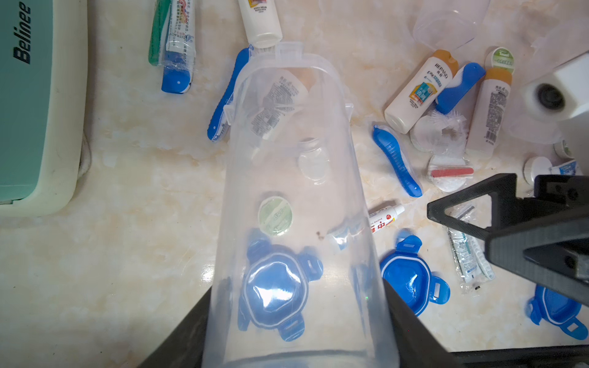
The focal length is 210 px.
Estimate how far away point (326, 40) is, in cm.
26.7
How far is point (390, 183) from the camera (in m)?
0.28
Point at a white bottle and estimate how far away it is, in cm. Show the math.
Pixel: (267, 13)
Opposite edges: (244, 25), (278, 18)
Span in pixels = √((278 - 244)² + (25 - 18)²) = 35 px
Real span ≈ 3.9 cm
Depth = focal length · real span / span in pixels = 210 · 3.9 / 35 = 23.4 cm
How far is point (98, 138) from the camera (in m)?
0.22
